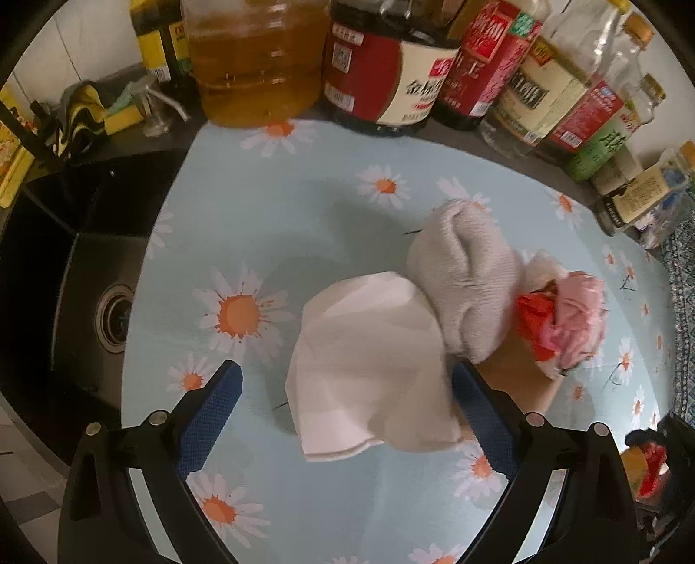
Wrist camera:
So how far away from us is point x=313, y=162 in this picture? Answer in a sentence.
It's about 18.4 centimetres away.
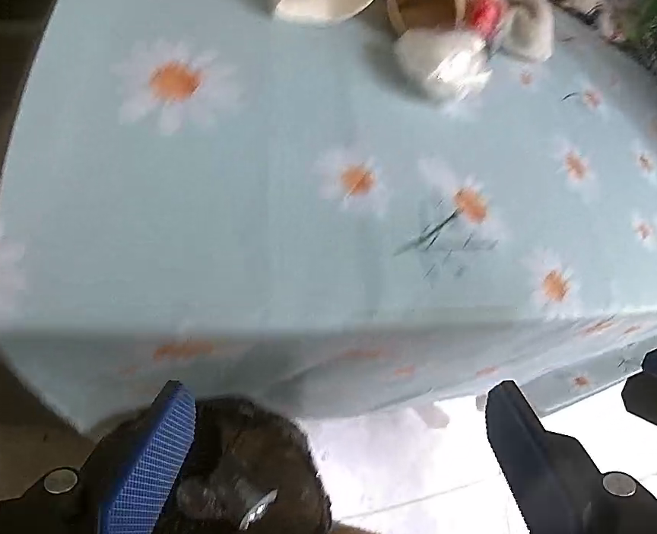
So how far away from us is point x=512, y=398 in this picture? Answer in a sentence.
It's about 9.8 centimetres away.
